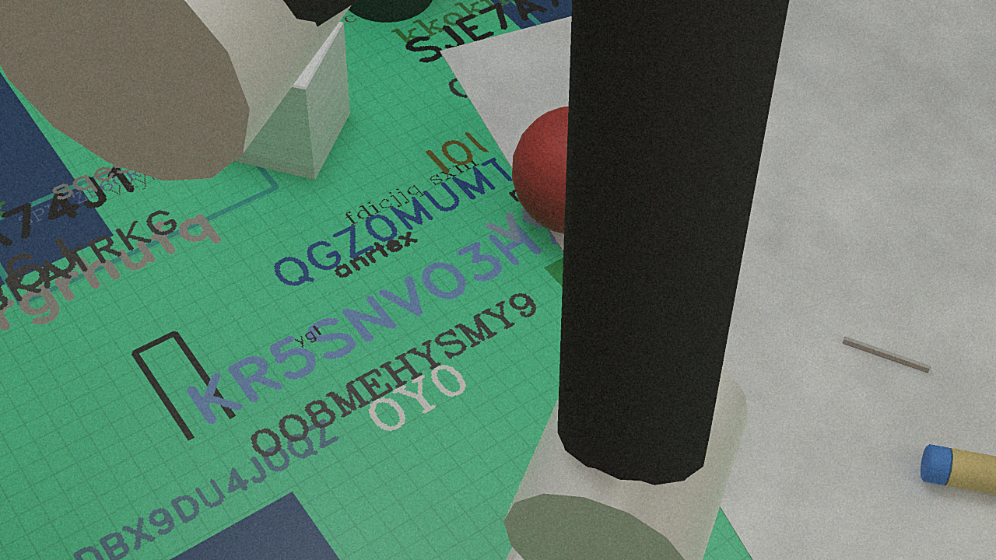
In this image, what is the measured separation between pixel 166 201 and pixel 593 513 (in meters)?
0.386

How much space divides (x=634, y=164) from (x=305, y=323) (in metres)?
0.382

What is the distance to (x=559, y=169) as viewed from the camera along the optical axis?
69.4 centimetres

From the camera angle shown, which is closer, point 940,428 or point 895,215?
point 940,428

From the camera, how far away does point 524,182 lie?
70.8cm

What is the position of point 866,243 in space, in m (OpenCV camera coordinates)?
(0.201, -0.020, 0.743)

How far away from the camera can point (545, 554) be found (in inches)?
19.01

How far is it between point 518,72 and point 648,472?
1.390 ft

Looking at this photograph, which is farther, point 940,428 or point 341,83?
point 341,83

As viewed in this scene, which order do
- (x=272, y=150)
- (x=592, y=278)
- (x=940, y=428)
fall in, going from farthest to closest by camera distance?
1. (x=272, y=150)
2. (x=940, y=428)
3. (x=592, y=278)

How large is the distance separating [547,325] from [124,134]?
0.402 meters

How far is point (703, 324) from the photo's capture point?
394 mm

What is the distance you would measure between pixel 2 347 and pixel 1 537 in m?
0.109

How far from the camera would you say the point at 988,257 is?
2.425 feet

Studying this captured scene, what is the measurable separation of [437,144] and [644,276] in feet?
1.393

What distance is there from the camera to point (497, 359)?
2.251 ft

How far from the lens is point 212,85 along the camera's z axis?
0.295 meters

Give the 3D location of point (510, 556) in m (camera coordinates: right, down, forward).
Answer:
(0.005, 0.117, 0.579)

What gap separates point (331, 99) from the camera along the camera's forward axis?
757 millimetres

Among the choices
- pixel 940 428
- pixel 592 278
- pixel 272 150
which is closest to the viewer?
pixel 592 278

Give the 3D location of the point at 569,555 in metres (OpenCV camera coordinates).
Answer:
(0.025, 0.097, 0.477)

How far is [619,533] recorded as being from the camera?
45.4 centimetres
